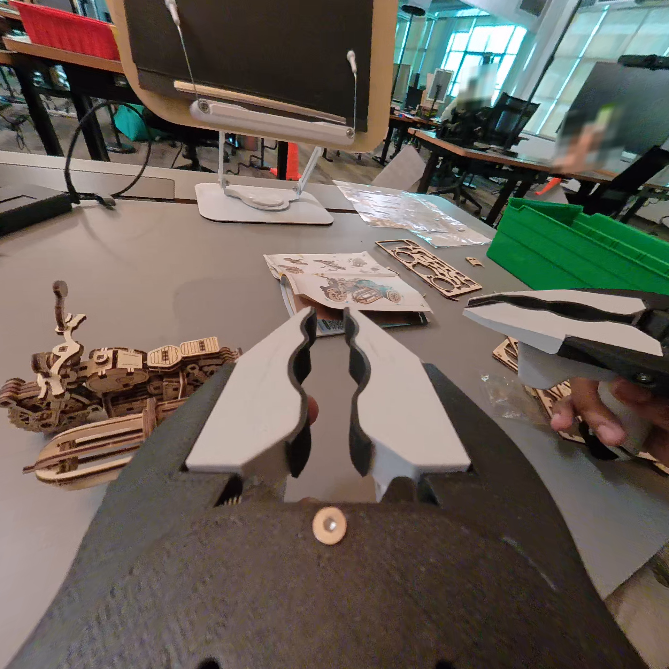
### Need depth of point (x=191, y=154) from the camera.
about 2.020 m

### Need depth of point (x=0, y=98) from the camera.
about 2.893 m

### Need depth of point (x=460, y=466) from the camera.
about 0.064 m

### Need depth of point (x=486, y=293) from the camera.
about 0.429 m

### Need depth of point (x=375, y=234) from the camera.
about 0.515 m

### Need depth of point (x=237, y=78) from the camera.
about 0.336 m

